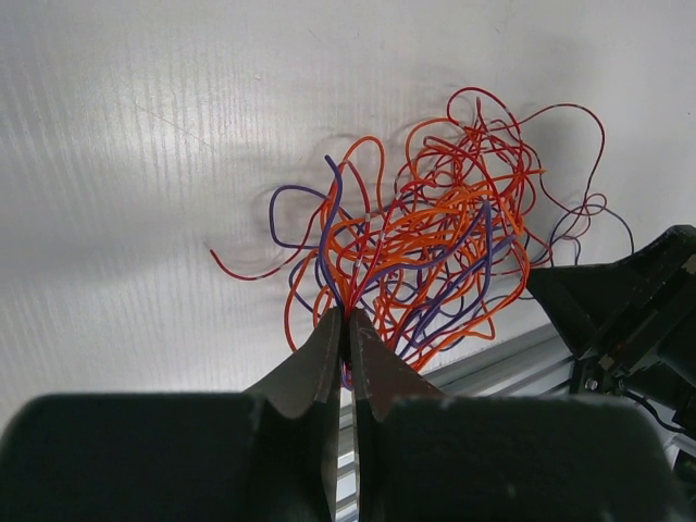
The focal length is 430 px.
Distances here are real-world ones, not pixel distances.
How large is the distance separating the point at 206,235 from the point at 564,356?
0.373 metres

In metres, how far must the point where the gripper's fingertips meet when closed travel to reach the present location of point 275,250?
0.082

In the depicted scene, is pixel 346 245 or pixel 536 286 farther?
pixel 536 286

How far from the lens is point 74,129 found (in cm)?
16.3

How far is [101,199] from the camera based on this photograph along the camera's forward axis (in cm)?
17.4

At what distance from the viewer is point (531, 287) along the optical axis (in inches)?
12.42

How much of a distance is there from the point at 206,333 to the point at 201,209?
0.204 ft

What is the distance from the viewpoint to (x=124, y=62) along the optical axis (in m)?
0.164

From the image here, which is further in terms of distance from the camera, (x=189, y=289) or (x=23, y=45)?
(x=189, y=289)

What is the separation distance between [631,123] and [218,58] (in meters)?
0.357

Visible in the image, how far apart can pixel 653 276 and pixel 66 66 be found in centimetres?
30.7

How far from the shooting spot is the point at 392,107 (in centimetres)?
22.9

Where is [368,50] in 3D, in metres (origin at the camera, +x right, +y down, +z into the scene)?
(0.017, -0.113, 0.213)

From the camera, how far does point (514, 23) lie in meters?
0.257

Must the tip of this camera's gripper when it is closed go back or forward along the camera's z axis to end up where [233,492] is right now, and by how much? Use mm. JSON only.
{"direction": "back", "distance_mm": 117}

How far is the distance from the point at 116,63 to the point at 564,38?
0.282 meters

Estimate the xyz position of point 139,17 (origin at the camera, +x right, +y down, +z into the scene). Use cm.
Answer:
(-7.4, -9.9, 16.2)

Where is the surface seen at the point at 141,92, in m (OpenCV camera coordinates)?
(-0.076, -0.073, 0.170)

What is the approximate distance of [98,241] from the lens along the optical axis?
178 millimetres

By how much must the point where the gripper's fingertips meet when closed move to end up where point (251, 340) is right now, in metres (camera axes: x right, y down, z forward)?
(-0.042, 0.018, 0.080)

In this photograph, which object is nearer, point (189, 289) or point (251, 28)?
point (251, 28)

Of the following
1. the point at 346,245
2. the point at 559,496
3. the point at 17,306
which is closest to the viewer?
the point at 559,496

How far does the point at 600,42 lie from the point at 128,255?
0.352 m

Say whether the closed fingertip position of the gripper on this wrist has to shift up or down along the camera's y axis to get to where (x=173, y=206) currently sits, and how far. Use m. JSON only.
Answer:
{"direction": "up", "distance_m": 0.047}

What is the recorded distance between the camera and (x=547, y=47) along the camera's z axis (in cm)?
27.7

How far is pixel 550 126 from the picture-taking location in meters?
0.302

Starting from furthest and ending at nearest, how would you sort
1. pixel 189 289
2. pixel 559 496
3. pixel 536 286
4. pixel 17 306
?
pixel 536 286, pixel 189 289, pixel 17 306, pixel 559 496
